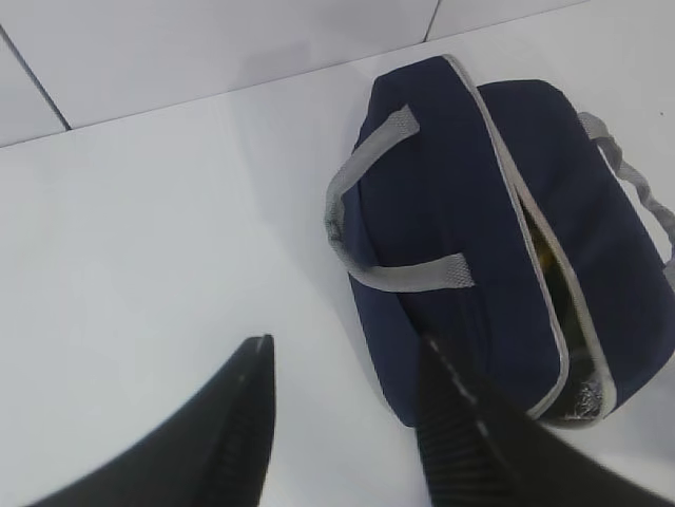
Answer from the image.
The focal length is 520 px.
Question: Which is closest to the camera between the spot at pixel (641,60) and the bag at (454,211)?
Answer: bag at (454,211)

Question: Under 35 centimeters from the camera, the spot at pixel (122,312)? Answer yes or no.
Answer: No.

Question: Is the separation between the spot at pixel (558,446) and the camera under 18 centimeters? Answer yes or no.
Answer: Yes.

